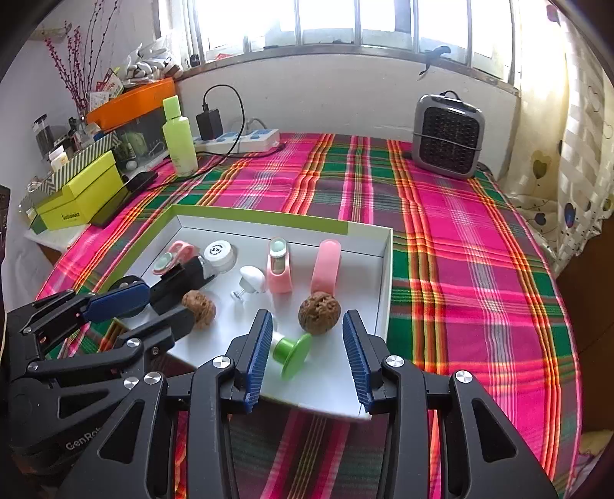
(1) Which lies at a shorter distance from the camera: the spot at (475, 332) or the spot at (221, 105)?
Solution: the spot at (475, 332)
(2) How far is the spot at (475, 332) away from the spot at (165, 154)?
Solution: 73 centimetres
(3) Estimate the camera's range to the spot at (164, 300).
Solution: 17 centimetres
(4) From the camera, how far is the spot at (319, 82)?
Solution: 45 centimetres
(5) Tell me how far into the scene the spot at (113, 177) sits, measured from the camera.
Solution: 38 centimetres
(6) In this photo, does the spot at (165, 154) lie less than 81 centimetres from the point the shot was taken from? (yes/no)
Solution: yes
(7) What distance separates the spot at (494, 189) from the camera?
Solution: 31 centimetres
